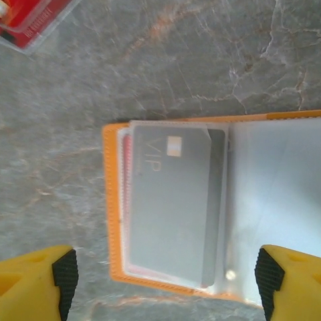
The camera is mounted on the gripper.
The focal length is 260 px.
For this image, determine the depth of the grey VIP credit card at (176, 207). I need it in millimeters. Just the number.
149
Assess if point (171, 119) is at a larger distance from the camera than point (233, 169). Yes or no?
yes
What depth would a depth sensor at the camera report for the card holder at (109, 201) (millimeters)? Just the number.
176
How far do you reckon the card holder at (109, 201) is from the grey VIP credit card at (176, 207) (millimeters)? Just the number.
51
Which is nearer in depth, point (258, 192) or point (58, 43)?
point (258, 192)
I need to know which of point (274, 47) and point (140, 272) is farther from the camera.
point (140, 272)
